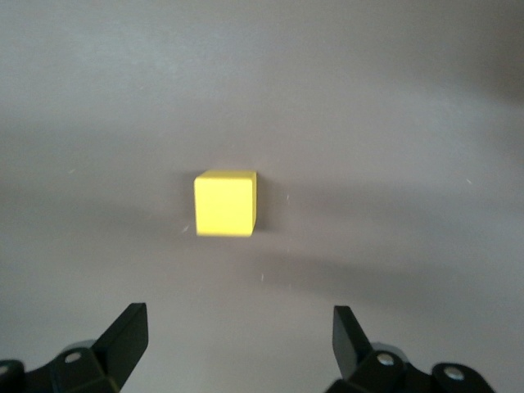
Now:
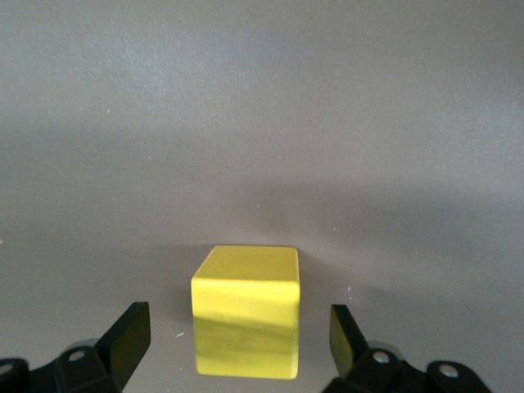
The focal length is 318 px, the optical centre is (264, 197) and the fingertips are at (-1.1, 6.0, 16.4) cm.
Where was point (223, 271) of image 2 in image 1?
[213, 175]
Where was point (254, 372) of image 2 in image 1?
[229, 230]
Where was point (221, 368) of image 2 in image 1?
[212, 228]
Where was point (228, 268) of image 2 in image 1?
[215, 176]
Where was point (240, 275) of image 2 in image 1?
[222, 177]
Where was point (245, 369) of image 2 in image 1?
[224, 229]
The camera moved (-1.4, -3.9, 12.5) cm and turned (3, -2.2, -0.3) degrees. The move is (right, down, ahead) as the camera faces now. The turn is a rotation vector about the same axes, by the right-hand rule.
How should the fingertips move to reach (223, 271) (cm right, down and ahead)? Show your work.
Match in image 1: (213, 175)
Lens distortion: small
With the camera's turn undone = (213, 175) rotated by (-3, 2.2, 0.3) degrees = (226, 192)
Shift in y = 192 − 271 = -79 px
Pixels from centre = 192 − 197 = -5 px
Depth = (focal length × move down − pixels from centre × move ahead) ÷ shift = (318 × (-3.9) − (-5) × 12.5) ÷ (-79) = (-1240.2 − (-62.5)) ÷ (-79) = -1177.7 ÷ (-79) = 14.9 cm
Right of the camera = (x − centre x) × depth ÷ focal length = (223 − 264) × 14.9 ÷ 318 = -1.9 cm
Down from the camera = (y − centre y) × depth ÷ focal length = (271 − 197) × 14.9 ÷ 318 = 3.5 cm
From the fingertips = (right, down, depth) − fingertips = (-1.9, 3.5, 14.9) − (-1.1, 6.0, 16.4) = (-0.8, -2.5, -1.5) cm
Between the fingers? no
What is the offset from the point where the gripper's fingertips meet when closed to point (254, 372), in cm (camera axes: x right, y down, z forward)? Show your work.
Match in image 1: (229, 230)
Lens distortion: small
With the camera's turn undone = (229, 230) rotated by (-3, 2.2, 0.3) degrees = (241, 247)
Shift in y = 247 − 372 = -125 px
Pixels from centre = 247 − 197 = 50 px
Depth = (focal length × move down − pixels from centre × move ahead) ÷ shift = (318 × (-3.9) − 50 × 12.5) ÷ (-125) = (-1240.2 − 625) ÷ (-125) = -1865.2 ÷ (-125) = 14.9 cm
Right of the camera = (x − centre x) × depth ÷ focal length = (254 − 264) × 14.9 ÷ 318 = -0.5 cm
Down from the camera = (y − centre y) × depth ÷ focal length = (372 − 197) × 14.9 ÷ 318 = 8.2 cm
From the fingertips = (right, down, depth) − fingertips = (-0.5, 8.2, 14.9) − (-1.1, 6.0, 16.4) = (0.6, 2.2, -1.5) cm
Between the fingers? no
